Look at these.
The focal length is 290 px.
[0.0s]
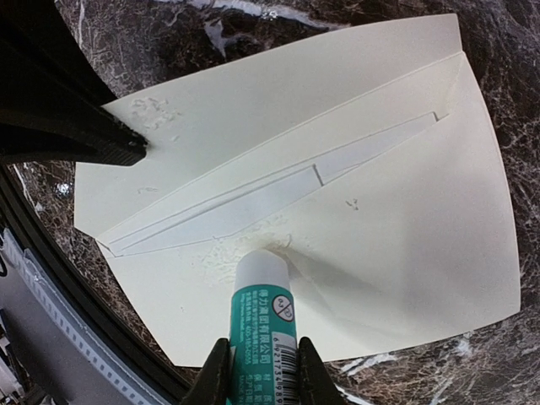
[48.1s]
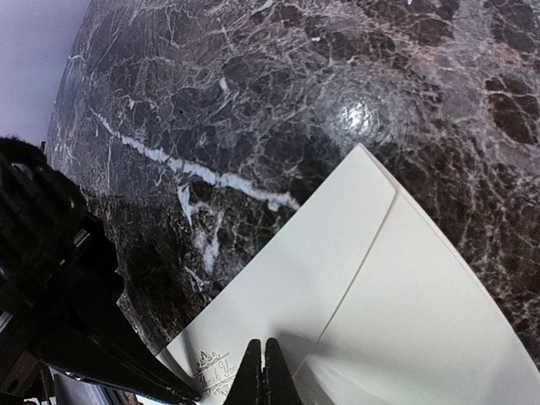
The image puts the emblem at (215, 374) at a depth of one hundred fifteen millimetres.
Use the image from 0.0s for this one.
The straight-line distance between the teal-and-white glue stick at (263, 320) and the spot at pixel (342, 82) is eighty-three millimetres.
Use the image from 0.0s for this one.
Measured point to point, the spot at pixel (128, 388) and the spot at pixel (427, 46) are three hundred forty-four millimetres apart.
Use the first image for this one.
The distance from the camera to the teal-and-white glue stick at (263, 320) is eighty-four millimetres.
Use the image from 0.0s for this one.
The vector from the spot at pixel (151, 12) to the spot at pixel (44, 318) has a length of three hundred fifty-four millimetres.
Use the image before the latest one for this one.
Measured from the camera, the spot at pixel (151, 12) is one hundred eighteen millimetres away.
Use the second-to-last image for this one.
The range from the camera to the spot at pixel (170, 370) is one hundred ninety-three millimetres.
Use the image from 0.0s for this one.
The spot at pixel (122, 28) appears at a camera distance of one hundred twenty-six millimetres.
